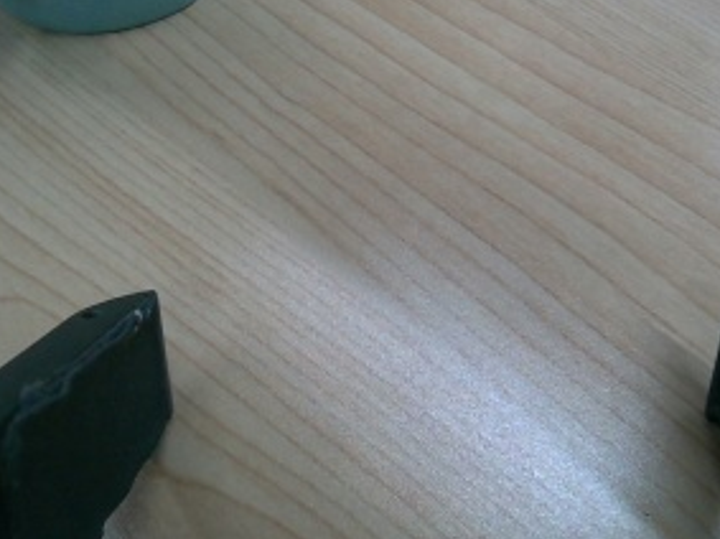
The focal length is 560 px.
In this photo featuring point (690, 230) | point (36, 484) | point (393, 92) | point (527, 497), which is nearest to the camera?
point (36, 484)

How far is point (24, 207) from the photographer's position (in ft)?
0.40

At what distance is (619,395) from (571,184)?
0.04 metres

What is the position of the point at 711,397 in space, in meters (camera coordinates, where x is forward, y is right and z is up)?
(0.091, 0.060, -0.022)

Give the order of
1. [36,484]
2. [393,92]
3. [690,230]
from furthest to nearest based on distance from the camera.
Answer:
[393,92]
[690,230]
[36,484]

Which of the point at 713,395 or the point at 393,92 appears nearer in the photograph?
the point at 713,395

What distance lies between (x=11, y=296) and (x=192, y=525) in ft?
0.19

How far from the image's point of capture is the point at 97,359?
65mm

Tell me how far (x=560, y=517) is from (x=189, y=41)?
0.441 feet

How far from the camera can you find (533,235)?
0.11m

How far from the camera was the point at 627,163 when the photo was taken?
0.12 meters

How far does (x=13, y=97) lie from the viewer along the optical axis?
13.5cm

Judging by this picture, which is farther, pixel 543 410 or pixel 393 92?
pixel 393 92

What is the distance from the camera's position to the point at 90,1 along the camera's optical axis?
132 mm

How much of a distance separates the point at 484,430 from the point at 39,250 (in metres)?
0.09

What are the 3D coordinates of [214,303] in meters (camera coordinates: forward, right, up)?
(0.108, -0.028, -0.007)

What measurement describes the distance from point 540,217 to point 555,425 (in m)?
0.04

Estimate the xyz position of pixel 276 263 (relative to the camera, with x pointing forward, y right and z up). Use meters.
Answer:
(0.111, -0.016, 0.001)

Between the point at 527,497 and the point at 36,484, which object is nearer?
the point at 36,484

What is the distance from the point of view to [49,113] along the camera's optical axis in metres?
0.13

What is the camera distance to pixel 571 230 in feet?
0.36

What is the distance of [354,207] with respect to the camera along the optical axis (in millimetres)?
116

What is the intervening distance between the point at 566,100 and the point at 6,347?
5.02 inches
